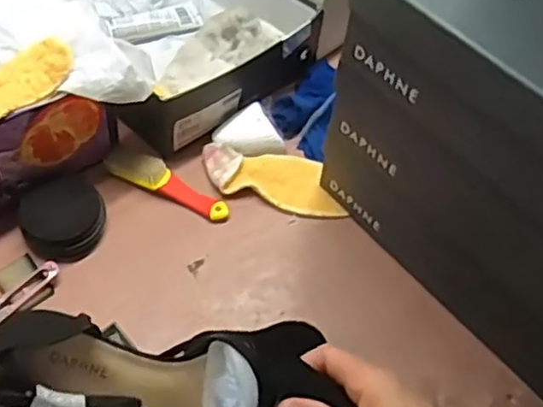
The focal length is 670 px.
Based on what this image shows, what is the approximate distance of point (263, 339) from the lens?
0.645 m

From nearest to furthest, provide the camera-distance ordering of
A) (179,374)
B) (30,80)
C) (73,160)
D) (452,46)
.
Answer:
(179,374)
(452,46)
(30,80)
(73,160)

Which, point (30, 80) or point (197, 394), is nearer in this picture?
point (197, 394)

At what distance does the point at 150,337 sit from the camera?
66.2 centimetres

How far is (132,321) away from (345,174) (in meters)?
0.267

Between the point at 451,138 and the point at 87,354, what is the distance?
318 mm

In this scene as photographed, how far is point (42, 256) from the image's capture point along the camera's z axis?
69.2 cm

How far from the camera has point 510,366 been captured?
0.675 meters

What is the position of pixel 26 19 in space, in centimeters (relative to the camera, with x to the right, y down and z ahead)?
(-26.4, -19.8, 67.6)

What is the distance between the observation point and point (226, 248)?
72.6cm

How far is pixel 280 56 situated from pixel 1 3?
1.094 feet

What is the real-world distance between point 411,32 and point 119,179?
0.371 meters

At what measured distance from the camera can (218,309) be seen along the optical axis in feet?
2.260

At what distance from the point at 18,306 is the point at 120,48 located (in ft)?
0.942

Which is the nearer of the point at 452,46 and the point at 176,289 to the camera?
the point at 452,46

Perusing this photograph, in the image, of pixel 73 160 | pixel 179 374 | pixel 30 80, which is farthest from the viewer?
pixel 73 160

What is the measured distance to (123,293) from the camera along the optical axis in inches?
27.13

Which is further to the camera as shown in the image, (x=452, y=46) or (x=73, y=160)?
(x=73, y=160)

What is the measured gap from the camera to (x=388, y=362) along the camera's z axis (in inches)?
26.07

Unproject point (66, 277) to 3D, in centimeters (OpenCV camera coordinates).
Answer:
(-21.6, 7.9, 68.5)

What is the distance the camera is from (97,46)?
66.6 centimetres

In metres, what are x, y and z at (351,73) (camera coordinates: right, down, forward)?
(0.068, -0.118, 0.625)

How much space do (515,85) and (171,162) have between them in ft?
1.370
